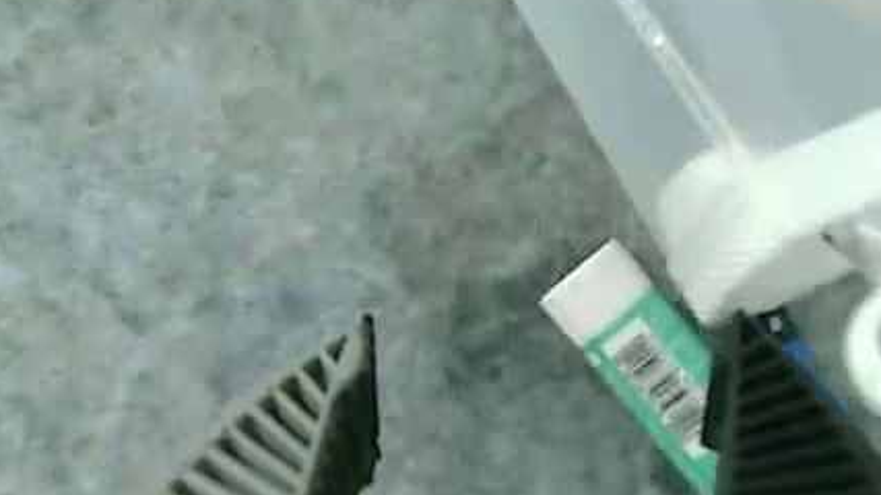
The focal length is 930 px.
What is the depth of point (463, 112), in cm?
19.6
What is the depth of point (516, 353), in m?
0.189
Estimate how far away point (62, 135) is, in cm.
19.1
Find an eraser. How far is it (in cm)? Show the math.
Position in the image: (630, 349)
Opposite edges: (621, 401), (700, 335)
Apparent size = √((700 - 621)² + (401 - 335)²) = 103 px
Actual size ≈ 2.0 cm
Depth = focal length × actual size / apparent size = 930 × 2.0 / 103 = 18.1 cm
